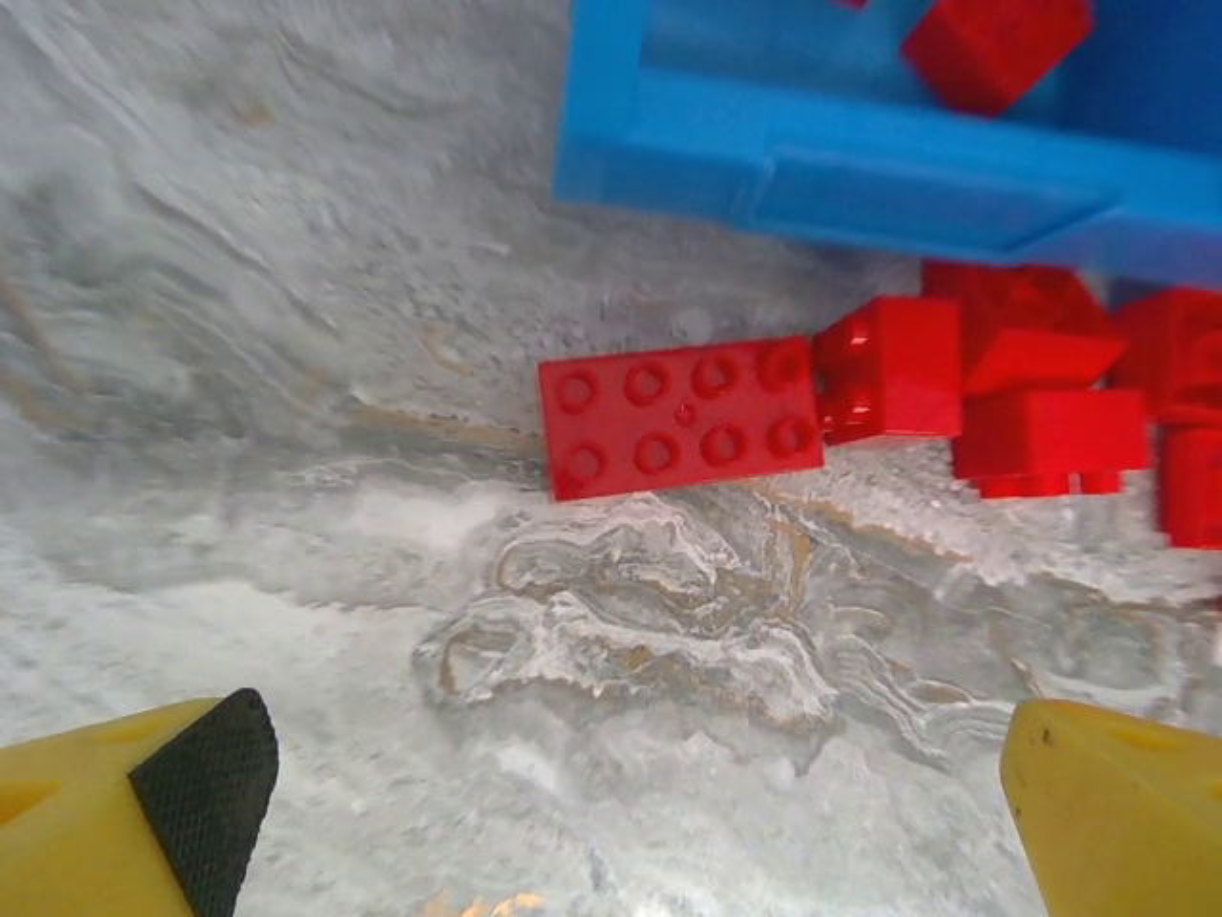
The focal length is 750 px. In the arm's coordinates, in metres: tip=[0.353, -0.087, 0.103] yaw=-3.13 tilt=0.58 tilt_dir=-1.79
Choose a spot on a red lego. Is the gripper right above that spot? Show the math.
Red lego: at (722, 411)
Going straight down, the gripper lands at: (576, 646)
Offset right in the picture ≈ 0.032 m
Offset up in the picture ≈ 0.056 m
Picture right, in the arm's axes = (cos(yaw), sin(yaw)) = (cos(-3.13), sin(-3.13)) = (-1.000, -0.012)
Picture up, in the arm's axes = (-sin(yaw), cos(yaw)) = (0.012, -1.000)
Move = offset right · picture right + offset up · picture up = 0.032 · (-1.000, -0.012) + 0.056 · (0.012, -1.000) = (-0.031, -0.056) m
New position = tip + move = (0.353, -0.087) + (-0.031, -0.056) = (0.322, -0.143) m
Distance to move = √((-0.031)² + (-0.056)²) = 0.064 m
Lined up (within 0.02 m)? 0.064 ≥ 0.02, so no
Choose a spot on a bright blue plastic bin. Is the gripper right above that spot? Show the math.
Bright blue plastic bin: at (766, 115)
Going straight down, the gripper lands at: (576, 646)
Offset right in the picture ≈ 0.030 m
Offset up in the picture ≈ 0.104 m
Picture right, in the arm's axes = (cos(yaw), sin(yaw)) = (cos(-3.13), sin(-3.13)) = (-1.000, -0.012)
Picture up, in the arm's axes = (-sin(yaw), cos(yaw)) = (0.012, -1.000)
Move = offset right · picture right + offset up · picture up = 0.030 · (-1.000, -0.012) + 0.104 · (0.012, -1.000) = (-0.029, -0.104) m
New position = tip + move = (0.353, -0.087) + (-0.029, -0.104) = (0.324, -0.191) m
Distance to move = √((-0.029)² + (-0.104)²) = 0.108 m
Lined up (within 0.02 m)? 0.108 ≥ 0.02, so no
